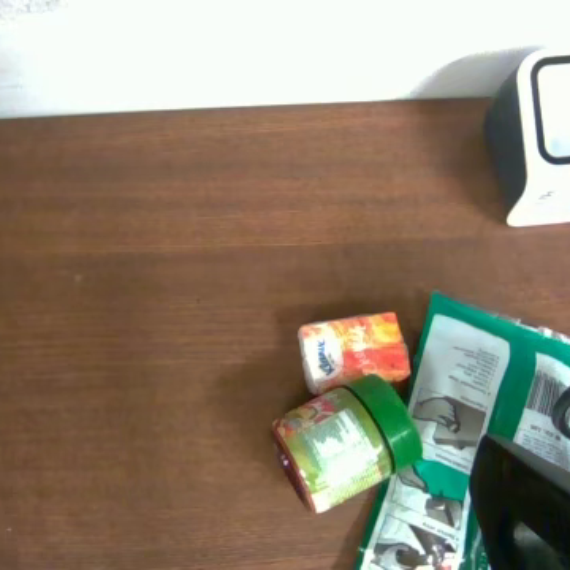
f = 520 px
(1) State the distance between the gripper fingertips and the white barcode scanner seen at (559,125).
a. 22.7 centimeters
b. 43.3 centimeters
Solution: b
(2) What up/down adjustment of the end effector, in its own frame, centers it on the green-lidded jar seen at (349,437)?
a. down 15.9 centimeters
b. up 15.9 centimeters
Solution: a
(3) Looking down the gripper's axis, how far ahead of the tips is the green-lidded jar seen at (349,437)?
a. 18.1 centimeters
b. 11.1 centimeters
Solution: a
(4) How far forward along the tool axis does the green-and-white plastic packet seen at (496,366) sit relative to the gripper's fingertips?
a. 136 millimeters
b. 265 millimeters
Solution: b
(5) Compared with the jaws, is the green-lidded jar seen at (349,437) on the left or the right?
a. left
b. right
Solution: b
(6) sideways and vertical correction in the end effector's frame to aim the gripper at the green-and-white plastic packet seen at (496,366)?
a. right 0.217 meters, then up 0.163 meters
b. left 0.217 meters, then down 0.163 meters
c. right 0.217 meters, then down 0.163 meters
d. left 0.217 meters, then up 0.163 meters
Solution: c
